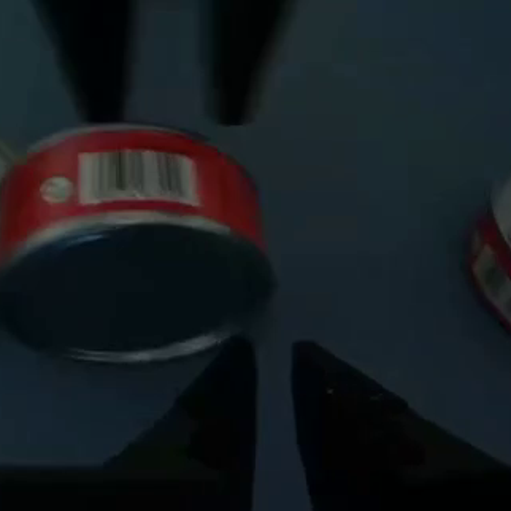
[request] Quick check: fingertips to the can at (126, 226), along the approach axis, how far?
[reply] 0.020 meters
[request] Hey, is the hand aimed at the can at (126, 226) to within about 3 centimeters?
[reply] no
